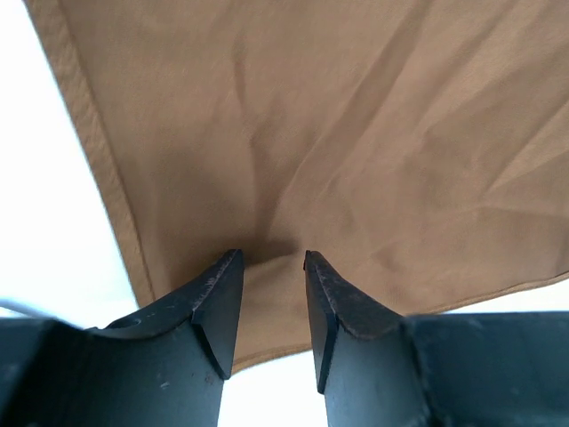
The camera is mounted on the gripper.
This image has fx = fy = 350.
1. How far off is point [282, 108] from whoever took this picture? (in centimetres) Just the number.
12.8
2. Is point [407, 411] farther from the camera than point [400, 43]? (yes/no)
No.
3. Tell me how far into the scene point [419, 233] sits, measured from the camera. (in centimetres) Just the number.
17.9
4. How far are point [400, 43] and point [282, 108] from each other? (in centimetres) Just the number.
5.1
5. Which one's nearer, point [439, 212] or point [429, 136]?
point [429, 136]
